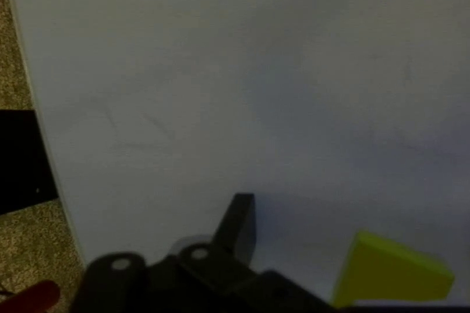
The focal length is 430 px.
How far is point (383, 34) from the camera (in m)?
0.146
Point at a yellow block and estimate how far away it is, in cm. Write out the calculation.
Position in the image: (389, 273)
Edges: (344, 266), (432, 300)
Size in the image = sqrt((432 - 344)**2 + (300 - 266)**2) = 94 px
Physical size ~ 3.1 cm
Distance from the camera = focal length * physical size / size in the image = 430 * 3.1 / 94 = 14.2 cm
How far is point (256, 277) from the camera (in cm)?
9.6
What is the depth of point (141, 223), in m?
0.163
